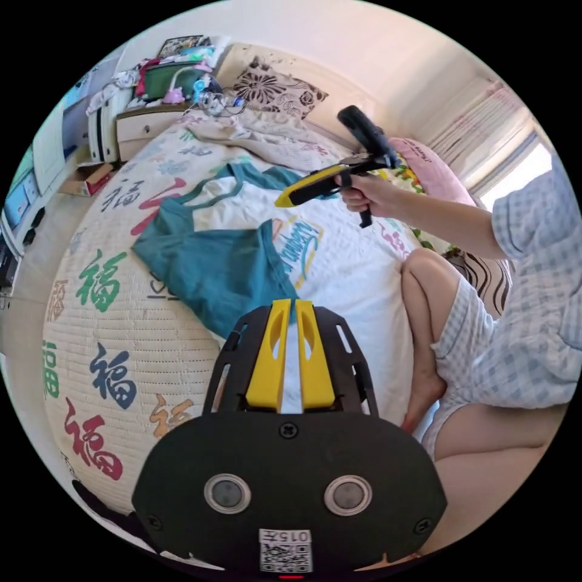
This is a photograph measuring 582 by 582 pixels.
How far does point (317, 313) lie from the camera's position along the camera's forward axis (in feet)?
0.350

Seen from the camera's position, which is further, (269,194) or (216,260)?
(269,194)

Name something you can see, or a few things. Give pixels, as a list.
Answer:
- crumpled beige blanket (267, 133)
- nightstand (145, 122)

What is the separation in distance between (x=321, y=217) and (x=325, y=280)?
0.222 meters

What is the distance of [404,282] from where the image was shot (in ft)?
1.577

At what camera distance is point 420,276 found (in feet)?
1.441

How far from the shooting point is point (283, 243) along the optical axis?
351 mm

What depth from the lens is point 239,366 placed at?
7.3cm

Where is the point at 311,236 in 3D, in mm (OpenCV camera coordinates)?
(42, -146, 398)

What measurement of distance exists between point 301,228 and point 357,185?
0.640ft

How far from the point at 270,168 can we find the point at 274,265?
37.5cm

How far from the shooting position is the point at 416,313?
421 millimetres

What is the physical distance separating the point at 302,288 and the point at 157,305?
9.83 inches

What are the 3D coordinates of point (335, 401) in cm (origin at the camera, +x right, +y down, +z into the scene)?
(1.7, 4.3, 6.2)

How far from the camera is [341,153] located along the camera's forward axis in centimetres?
99.8

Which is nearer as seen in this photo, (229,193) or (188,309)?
(188,309)

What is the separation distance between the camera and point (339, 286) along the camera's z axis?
1.194 ft

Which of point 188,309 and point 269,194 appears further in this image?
point 269,194
